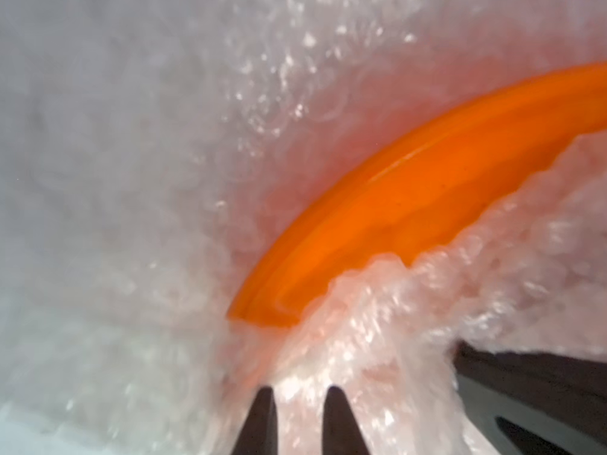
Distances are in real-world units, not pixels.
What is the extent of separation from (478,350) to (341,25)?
95mm

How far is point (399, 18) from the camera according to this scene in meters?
0.067

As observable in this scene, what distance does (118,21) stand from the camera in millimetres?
61

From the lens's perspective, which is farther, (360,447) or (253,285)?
(253,285)

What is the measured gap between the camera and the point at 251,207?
0.092 m

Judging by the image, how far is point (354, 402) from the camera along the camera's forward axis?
0.124 meters

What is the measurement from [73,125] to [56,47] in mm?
14

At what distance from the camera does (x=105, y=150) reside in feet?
0.250

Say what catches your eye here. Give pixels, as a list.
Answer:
- orange dinner plate (487, 180)

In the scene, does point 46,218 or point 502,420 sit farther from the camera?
point 502,420

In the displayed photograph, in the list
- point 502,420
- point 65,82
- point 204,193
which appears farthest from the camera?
point 502,420

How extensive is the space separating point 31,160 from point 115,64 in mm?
25

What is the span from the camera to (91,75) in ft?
0.215

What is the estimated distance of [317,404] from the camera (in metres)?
0.120

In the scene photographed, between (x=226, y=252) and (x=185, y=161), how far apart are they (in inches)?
1.03

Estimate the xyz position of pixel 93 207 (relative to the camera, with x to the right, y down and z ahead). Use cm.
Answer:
(-4.4, -0.4, 8.5)

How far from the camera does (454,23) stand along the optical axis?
6.9 centimetres

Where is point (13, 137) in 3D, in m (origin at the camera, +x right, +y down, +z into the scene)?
(-0.051, -0.015, 0.071)
